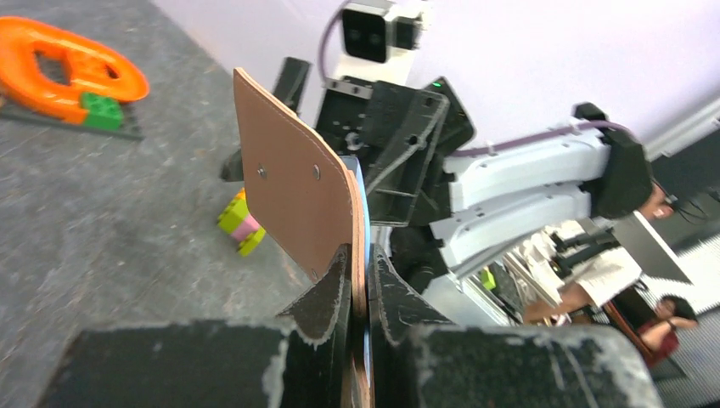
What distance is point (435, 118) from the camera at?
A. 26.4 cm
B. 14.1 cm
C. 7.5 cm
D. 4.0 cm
A
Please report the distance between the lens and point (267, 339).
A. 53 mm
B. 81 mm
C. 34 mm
C
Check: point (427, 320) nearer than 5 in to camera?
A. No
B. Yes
B
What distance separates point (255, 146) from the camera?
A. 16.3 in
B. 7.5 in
B
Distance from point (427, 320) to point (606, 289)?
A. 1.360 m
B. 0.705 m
A
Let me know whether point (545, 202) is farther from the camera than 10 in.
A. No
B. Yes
B
